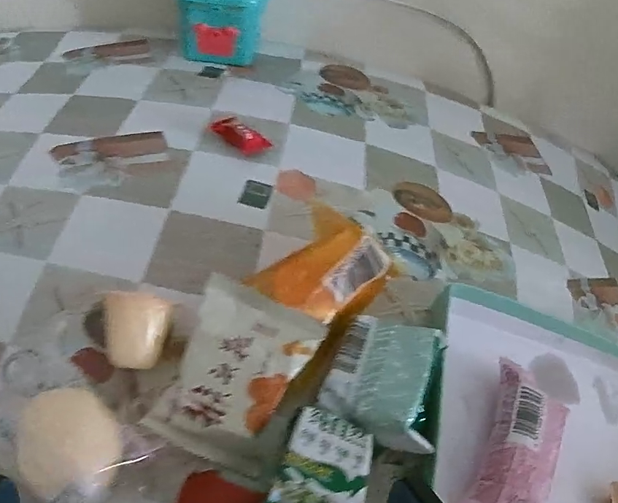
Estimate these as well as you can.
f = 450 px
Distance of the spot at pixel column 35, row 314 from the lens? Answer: 23.0 centimeters.
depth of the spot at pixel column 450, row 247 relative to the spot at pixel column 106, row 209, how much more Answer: 4.8 centimeters.
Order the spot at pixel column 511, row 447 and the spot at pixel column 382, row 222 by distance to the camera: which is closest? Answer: The spot at pixel column 511, row 447.
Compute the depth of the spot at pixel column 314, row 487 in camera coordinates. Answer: 16.6 centimeters.
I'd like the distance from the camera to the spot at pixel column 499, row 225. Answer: 36.7 centimeters.
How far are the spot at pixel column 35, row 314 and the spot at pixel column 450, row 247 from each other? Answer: 29.3 centimeters.
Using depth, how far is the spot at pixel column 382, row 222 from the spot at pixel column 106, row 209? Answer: 19.7 centimeters.
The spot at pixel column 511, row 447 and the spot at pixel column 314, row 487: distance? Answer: 12.1 centimeters.
